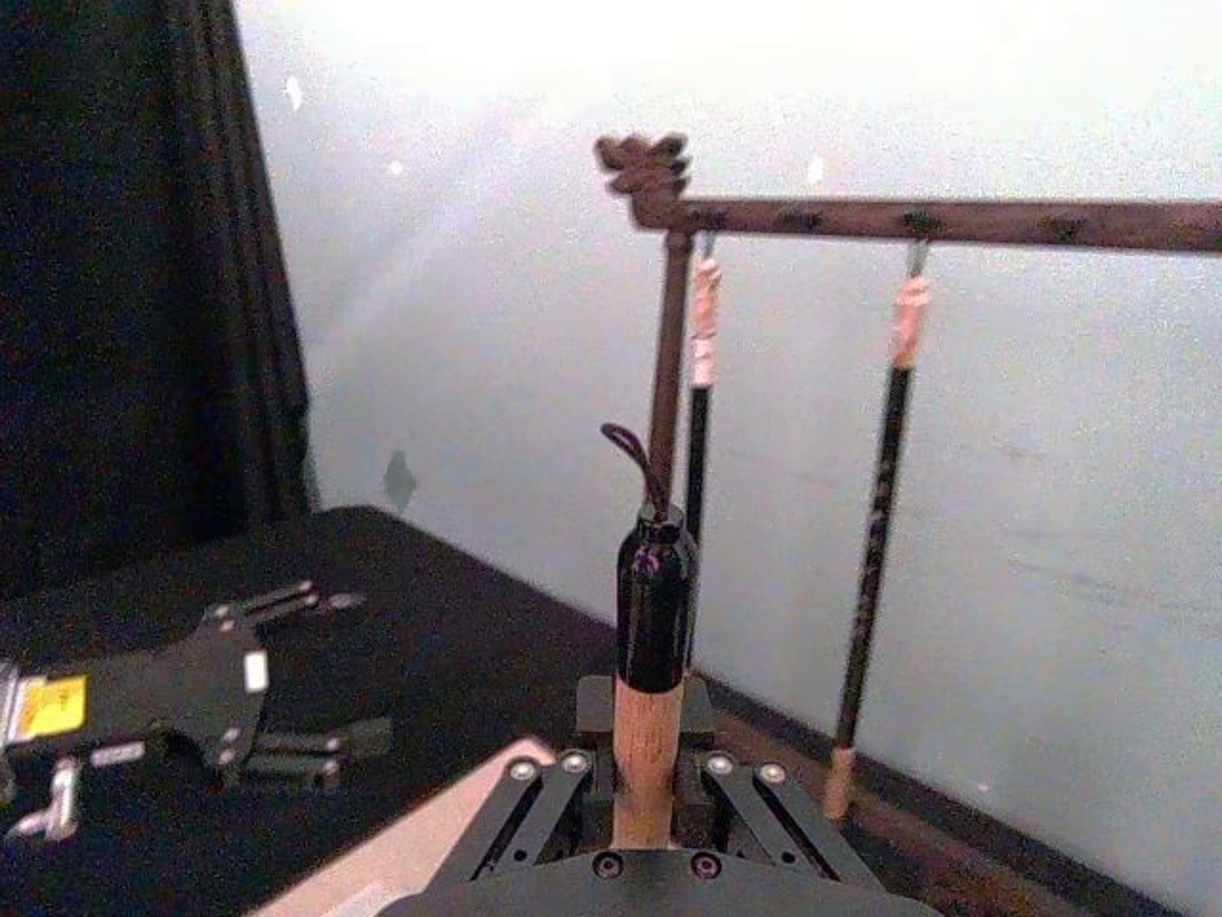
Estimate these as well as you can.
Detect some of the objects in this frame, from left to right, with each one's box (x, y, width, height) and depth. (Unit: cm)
1. black curtain: [0, 0, 307, 598]; 84.2 cm
2. beige board: [254, 739, 300, 178]; 40.6 cm

